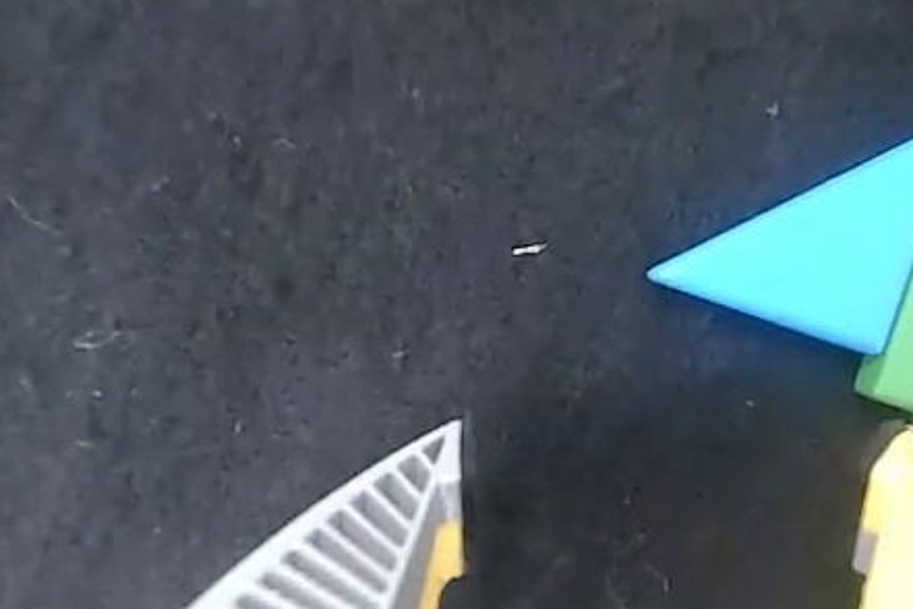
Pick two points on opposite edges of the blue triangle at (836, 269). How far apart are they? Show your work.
True size ≈ 2.4 cm
Edge pixels: (800, 195), (877, 351)
Apparent size = sqrt((877 - 800)^2 + (351 - 195)^2) = 174 px
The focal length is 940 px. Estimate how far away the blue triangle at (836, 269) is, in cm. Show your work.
Distance = focal length * true size / apparent size = 940 * 2.4 / 174 = 13.0 cm
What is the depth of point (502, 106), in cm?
13.3
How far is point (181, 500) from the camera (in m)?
0.134
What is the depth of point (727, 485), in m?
0.139
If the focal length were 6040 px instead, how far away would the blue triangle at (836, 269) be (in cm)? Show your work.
Distance = focal length * true size / apparent size = 6040 * 2.4 / 174 = 83.3 cm
